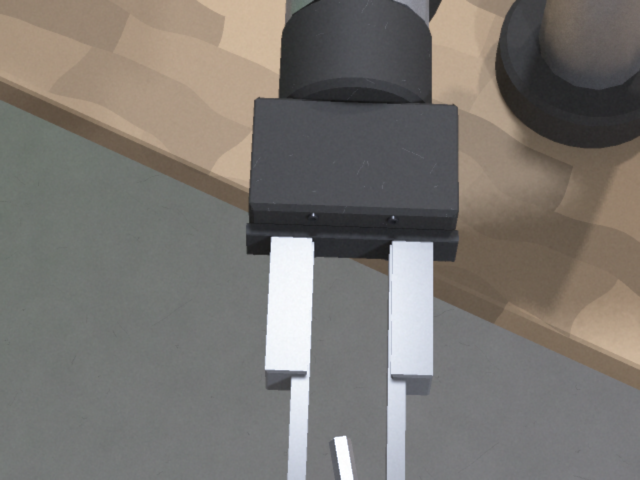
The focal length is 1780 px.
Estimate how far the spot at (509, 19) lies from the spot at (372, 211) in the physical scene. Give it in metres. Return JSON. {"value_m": 0.385}
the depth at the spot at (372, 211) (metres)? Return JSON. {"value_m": 0.755}
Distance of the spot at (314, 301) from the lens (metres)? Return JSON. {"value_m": 1.741}
